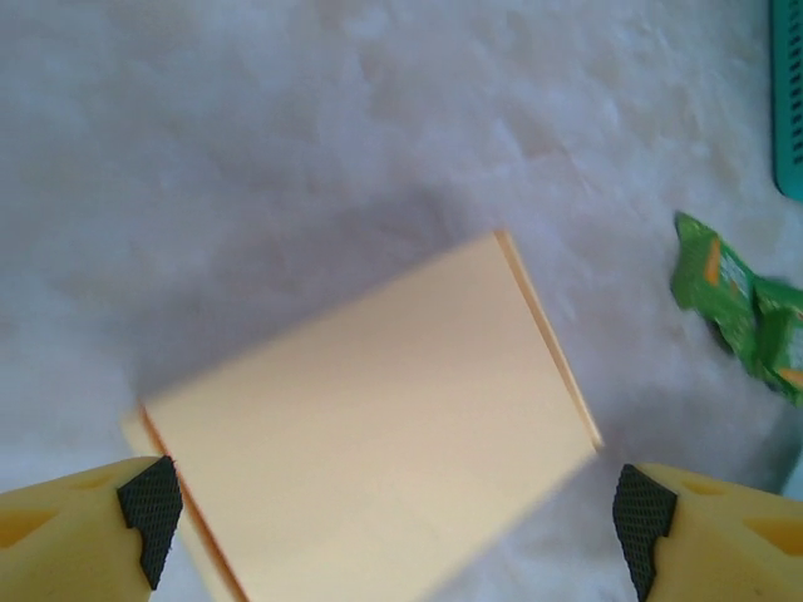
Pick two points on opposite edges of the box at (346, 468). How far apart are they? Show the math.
Actual size ≈ 15.2 cm
Edge pixels: (187, 546), (566, 362)
Size in pixels = √((566 - 187)² + (546 - 362)²) = 421 px
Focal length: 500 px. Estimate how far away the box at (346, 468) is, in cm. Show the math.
Depth = focal length × actual size / size in pixels = 500 × 15.2 / 421 = 18.1 cm
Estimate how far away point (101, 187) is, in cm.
18.1
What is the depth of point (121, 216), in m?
0.183
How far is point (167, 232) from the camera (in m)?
0.188
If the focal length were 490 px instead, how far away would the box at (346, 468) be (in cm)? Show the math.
Depth = focal length × actual size / size in pixels = 490 × 15.2 / 421 = 17.7 cm
